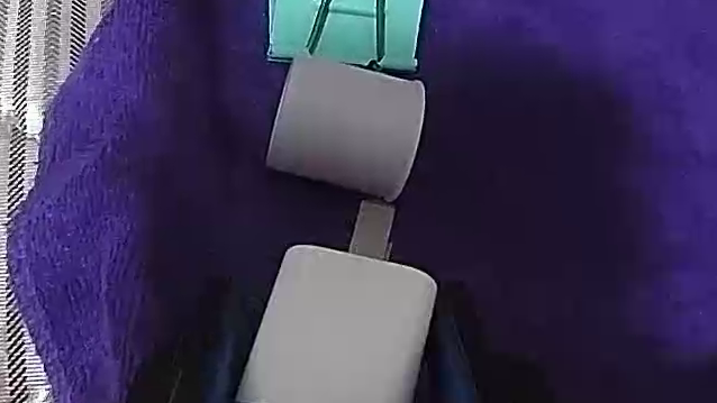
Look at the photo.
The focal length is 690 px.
**If the photo were flipped upside down, which of the white square plug-in charger block @ <338, 358> or the grey stubby cylinder @ <346, 130> would end up nearer the top edge?
[A] the grey stubby cylinder [B] the white square plug-in charger block**
[B] the white square plug-in charger block

**If a second camera were placed far out along the first camera's view direction, facing back at it, which object would it see as closer, the grey stubby cylinder @ <346, 130> or the white square plug-in charger block @ <338, 358>?
[A] the white square plug-in charger block [B] the grey stubby cylinder**
[B] the grey stubby cylinder

**If the white square plug-in charger block @ <338, 358> and the grey stubby cylinder @ <346, 130> swapped places, would the white square plug-in charger block @ <338, 358> end up closer to the camera than it is now?
[A] no [B] yes**
[A] no

**If you faced the camera, which of your ears, left or right, would be nearer to the purple terry towel @ <631, 134>?
[A] right [B] left**
[B] left

